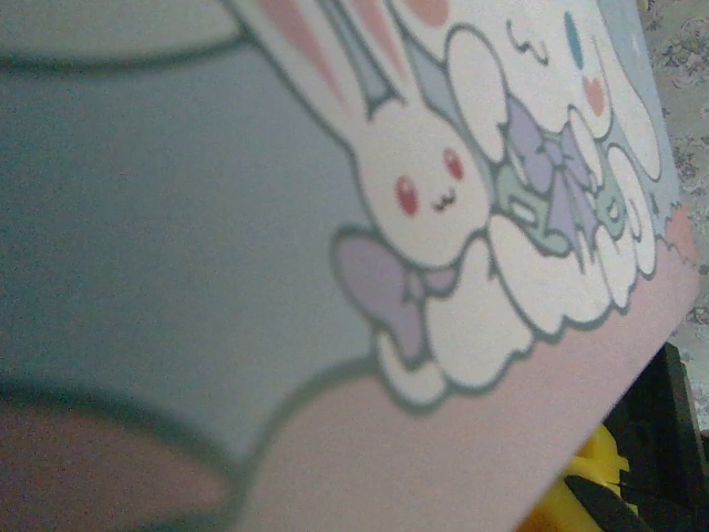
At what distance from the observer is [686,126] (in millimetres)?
468

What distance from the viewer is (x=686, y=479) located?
0.379ft

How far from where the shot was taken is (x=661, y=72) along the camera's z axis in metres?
0.468

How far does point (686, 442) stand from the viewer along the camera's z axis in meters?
0.123

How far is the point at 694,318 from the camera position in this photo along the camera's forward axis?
0.502 meters

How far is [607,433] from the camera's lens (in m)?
0.116

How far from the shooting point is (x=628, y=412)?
0.125 m
